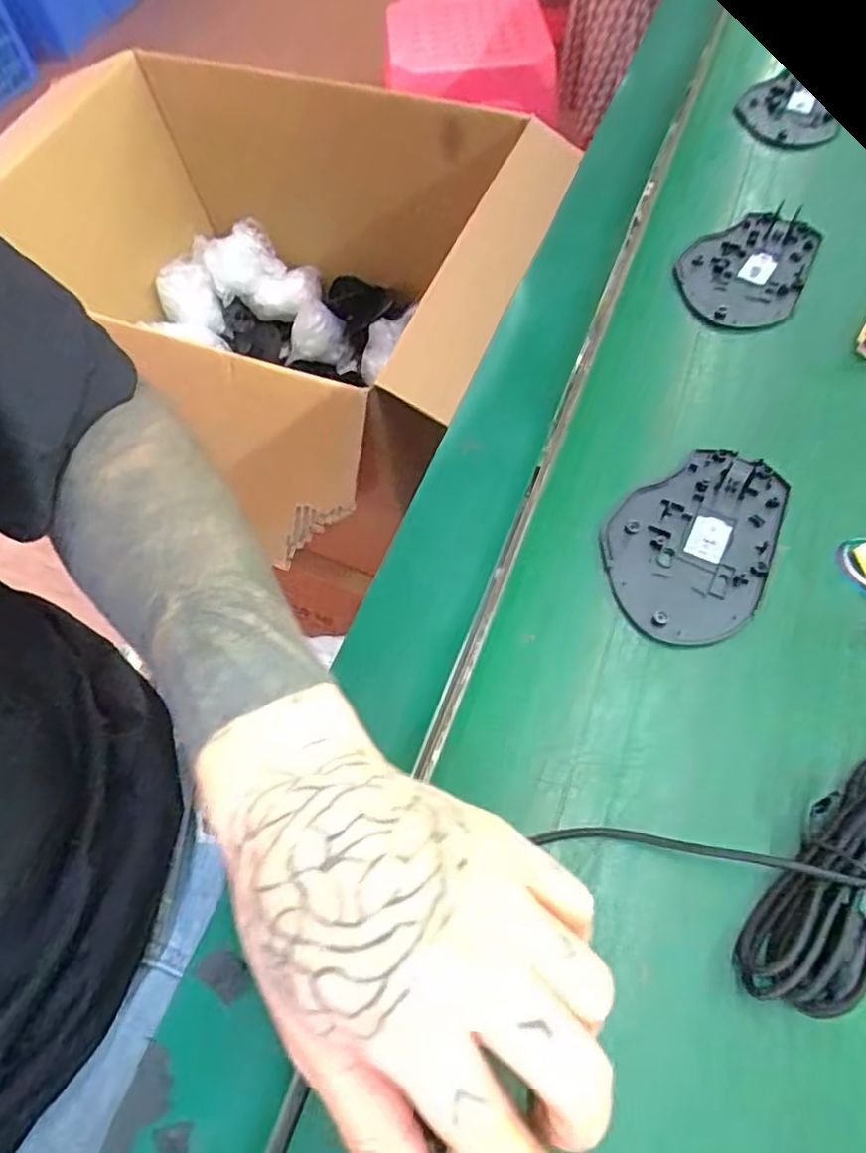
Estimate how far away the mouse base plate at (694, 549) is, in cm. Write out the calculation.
Edges: (695, 451), (694, 648)
Physical size ≈ 9.3 cm
Apparent size = sqrt((695 - 694)^2 + (648 - 451)^2) = 197 px
Focal length ≈ 660 px
Depth = focal length * physical size / apparent size = 660 * 9.3 / 197 = 31.2 cm
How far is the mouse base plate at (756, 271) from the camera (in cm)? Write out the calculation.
Edges: (672, 269), (811, 269)
Physical size ≈ 8.5 cm
Apparent size = 811 - 672 = 139 px
Depth = focal length * physical size / apparent size = 660 * 8.5 / 139 = 40.4 cm
